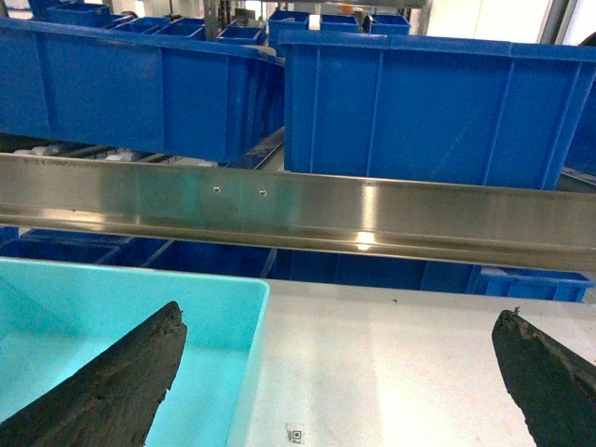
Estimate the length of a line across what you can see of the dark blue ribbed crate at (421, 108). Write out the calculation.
Real size ≈ 32.3 cm
Opposite edges: (286, 99), (578, 119)
Apparent size = √((578 − 286)² + (119 − 99)²) = 293 px
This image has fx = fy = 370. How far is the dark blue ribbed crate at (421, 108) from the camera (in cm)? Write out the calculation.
Distance = focal length × real size / apparent size = 370 × 32.3 / 293 = 40.8 cm
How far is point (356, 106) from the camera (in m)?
0.42
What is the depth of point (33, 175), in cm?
46.8
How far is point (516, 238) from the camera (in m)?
0.44
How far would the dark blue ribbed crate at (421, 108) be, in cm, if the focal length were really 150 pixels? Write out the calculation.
Distance = focal length × real size / apparent size = 150 × 32.3 / 293 = 16.5 cm
